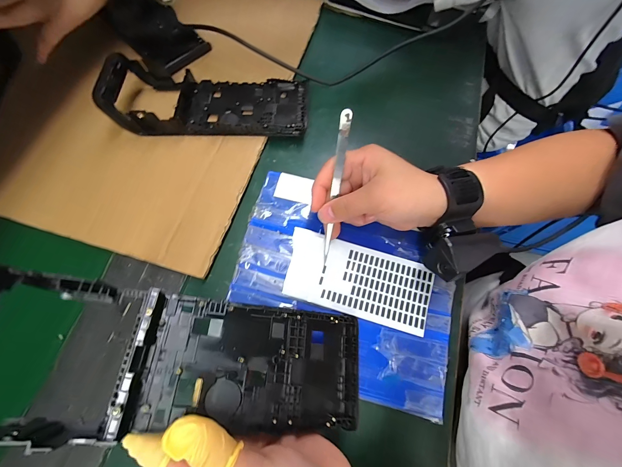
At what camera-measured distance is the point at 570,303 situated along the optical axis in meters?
0.183

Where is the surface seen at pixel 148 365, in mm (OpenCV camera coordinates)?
(-97, 79, 156)

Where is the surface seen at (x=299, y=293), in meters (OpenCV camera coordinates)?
(-0.011, 0.055, 0.241)

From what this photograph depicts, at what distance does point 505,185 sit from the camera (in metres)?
0.228

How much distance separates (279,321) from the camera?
19.1 centimetres

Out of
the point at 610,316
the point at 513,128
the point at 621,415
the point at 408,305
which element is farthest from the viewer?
the point at 513,128

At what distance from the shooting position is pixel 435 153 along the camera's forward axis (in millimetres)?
331

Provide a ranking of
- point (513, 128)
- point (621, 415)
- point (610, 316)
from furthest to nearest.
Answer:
1. point (513, 128)
2. point (610, 316)
3. point (621, 415)

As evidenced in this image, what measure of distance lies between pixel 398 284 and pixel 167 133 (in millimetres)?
302

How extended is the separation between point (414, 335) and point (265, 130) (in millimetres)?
258

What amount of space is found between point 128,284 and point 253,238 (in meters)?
0.123

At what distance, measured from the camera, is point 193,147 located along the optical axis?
30.3cm

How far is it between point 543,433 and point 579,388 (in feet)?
0.117

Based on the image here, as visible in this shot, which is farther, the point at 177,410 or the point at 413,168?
the point at 413,168

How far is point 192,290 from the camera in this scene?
9.76 inches

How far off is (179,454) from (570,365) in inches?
9.40

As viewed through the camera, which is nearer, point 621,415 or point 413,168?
point 621,415

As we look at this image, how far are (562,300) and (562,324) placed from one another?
0.054 ft

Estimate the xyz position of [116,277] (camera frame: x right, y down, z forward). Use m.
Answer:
(-0.187, 0.043, 0.251)

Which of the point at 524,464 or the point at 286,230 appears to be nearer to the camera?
the point at 524,464

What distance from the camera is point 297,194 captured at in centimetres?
28.0

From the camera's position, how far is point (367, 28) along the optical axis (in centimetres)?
39.0

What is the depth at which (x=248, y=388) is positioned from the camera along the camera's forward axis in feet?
0.554
